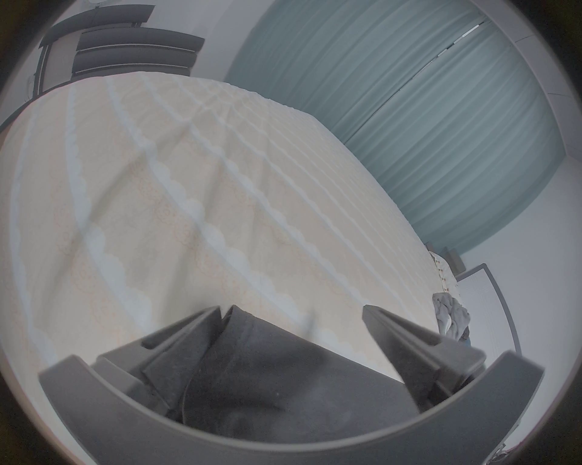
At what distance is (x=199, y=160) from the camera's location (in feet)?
0.495

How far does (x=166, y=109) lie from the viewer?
163 millimetres

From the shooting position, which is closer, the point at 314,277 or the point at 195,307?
the point at 195,307

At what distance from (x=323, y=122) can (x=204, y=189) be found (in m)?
1.552

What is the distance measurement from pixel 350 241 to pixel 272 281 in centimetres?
17.2

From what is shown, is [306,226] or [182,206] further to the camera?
[306,226]

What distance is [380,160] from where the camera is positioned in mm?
1215

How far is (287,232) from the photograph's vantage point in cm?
17.7

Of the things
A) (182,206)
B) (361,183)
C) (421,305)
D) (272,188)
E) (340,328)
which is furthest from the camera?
(361,183)

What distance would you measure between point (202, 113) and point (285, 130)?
24.4cm

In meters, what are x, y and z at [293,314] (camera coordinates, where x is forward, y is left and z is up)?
(0.128, -0.003, -0.072)

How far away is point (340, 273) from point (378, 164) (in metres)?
1.439

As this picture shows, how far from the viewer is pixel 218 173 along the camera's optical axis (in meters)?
0.158

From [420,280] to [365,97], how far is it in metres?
1.458

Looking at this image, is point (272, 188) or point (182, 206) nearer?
point (182, 206)

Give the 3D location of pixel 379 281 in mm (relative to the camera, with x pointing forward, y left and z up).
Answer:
(250, -159, -87)

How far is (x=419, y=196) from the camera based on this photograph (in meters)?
1.203

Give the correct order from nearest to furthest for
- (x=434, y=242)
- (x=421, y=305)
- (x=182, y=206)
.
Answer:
(x=182, y=206), (x=421, y=305), (x=434, y=242)

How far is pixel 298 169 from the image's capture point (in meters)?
0.284

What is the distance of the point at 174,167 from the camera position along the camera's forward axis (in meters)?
0.128

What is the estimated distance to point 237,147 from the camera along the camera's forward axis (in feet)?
0.682

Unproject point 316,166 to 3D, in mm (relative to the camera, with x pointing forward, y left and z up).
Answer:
(351, -61, 156)

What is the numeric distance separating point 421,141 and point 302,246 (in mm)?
1584
